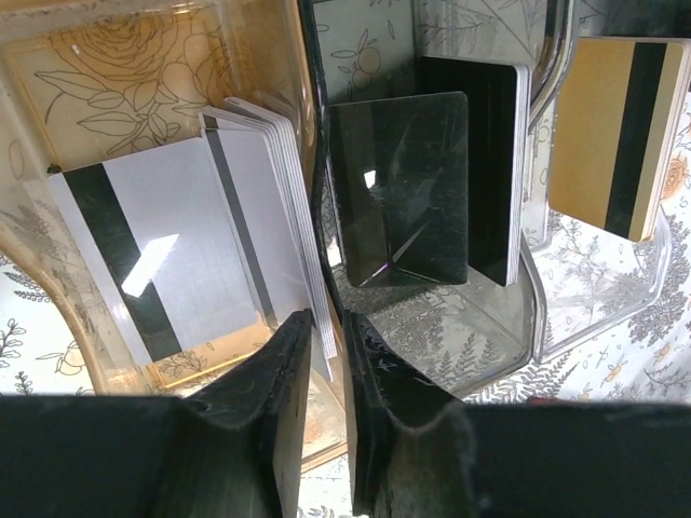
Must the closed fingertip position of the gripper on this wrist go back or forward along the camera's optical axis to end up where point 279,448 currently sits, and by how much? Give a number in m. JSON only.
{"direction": "back", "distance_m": 0.077}

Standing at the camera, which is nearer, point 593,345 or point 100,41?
point 100,41

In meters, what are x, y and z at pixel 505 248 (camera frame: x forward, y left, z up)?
(0.175, -0.060, 0.004)

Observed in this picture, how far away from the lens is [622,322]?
13.89 inches

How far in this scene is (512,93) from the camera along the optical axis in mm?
149

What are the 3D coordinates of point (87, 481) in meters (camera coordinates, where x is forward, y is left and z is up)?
(0.029, 0.016, -0.014)

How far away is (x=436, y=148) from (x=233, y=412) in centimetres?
13.2

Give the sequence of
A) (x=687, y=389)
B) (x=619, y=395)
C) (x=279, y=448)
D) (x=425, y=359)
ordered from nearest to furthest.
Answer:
(x=279, y=448)
(x=425, y=359)
(x=619, y=395)
(x=687, y=389)

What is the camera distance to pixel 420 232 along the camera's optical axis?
0.190 metres

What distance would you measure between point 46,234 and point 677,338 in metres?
0.470

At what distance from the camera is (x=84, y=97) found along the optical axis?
0.147 m

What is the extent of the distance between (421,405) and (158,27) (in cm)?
14.2

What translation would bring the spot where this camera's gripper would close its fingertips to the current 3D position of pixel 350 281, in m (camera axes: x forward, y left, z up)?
(0.060, -0.007, 0.010)

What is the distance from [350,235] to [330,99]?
0.055 meters

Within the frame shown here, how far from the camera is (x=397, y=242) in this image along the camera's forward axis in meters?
0.195

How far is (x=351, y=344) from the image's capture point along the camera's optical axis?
113 mm

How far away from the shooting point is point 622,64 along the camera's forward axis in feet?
0.626

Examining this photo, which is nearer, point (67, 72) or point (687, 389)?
point (67, 72)

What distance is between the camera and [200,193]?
0.173m

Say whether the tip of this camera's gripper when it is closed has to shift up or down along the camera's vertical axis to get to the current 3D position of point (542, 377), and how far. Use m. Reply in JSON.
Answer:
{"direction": "down", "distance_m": 0.066}

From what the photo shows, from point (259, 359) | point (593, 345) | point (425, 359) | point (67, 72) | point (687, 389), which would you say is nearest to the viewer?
point (259, 359)

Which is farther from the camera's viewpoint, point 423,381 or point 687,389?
point 687,389

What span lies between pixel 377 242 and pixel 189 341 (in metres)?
0.091

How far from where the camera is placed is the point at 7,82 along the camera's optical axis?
13.8 cm

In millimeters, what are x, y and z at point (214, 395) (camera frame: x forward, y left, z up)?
(78, 22, -23)

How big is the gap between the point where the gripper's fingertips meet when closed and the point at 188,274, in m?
0.069
